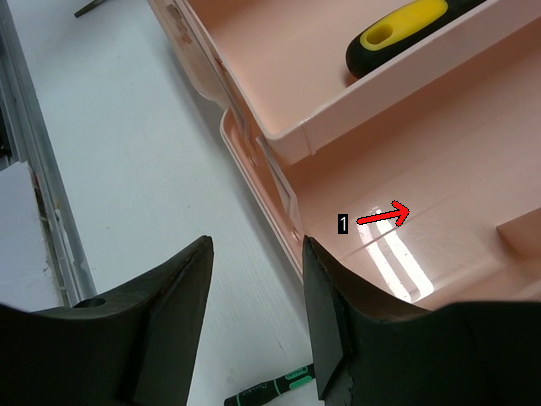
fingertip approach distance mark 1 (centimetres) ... 11.0
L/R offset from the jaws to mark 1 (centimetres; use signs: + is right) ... +13.1
